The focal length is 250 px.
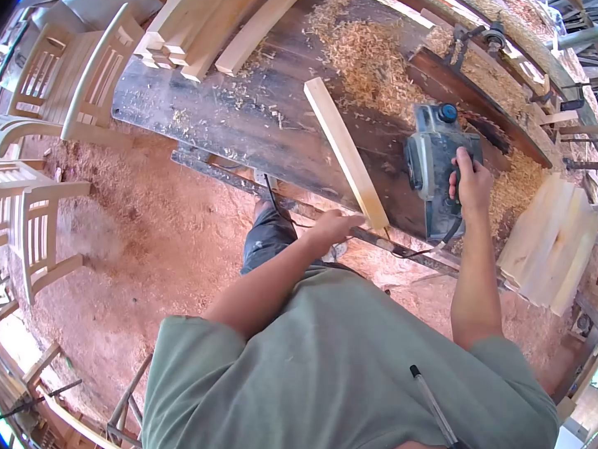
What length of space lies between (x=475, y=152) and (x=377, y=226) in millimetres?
289

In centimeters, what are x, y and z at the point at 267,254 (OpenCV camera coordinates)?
(-7.2, 6.7, 57.9)

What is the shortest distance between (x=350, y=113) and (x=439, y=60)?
0.272 metres

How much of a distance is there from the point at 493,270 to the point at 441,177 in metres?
0.226

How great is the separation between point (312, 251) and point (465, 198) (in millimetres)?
305

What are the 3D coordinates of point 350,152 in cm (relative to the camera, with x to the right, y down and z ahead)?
(10.9, -15.6, 52.3)

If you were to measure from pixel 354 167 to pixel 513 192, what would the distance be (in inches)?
21.93

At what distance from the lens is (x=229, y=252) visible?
52.82 inches

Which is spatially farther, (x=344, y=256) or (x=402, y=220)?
(x=344, y=256)

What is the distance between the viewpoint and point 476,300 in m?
0.333

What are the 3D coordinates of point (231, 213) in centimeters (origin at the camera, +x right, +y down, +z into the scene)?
(-35.8, -5.6, 130.2)

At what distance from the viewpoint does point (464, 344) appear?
328mm

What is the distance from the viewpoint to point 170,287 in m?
1.337

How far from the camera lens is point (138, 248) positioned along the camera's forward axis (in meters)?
1.284

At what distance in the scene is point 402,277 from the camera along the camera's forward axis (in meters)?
1.369

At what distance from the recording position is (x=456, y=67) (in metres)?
0.526

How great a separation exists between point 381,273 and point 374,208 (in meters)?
0.917

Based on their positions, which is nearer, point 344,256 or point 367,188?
point 367,188

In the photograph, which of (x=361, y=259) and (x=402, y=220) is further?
(x=361, y=259)

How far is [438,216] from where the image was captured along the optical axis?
0.514m

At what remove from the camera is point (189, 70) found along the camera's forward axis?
0.487 meters
